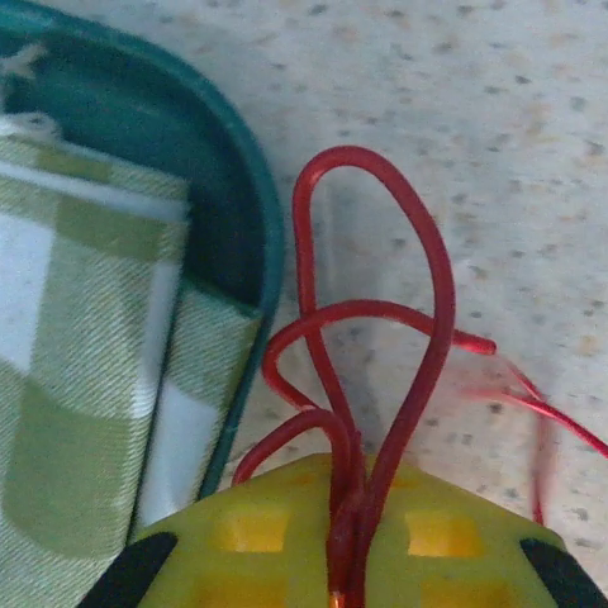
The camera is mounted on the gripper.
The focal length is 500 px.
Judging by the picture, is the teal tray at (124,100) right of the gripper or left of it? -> left
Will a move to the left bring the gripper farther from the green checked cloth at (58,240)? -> nope
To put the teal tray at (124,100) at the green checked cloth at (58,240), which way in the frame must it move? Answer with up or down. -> down
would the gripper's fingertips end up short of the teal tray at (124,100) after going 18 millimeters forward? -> yep
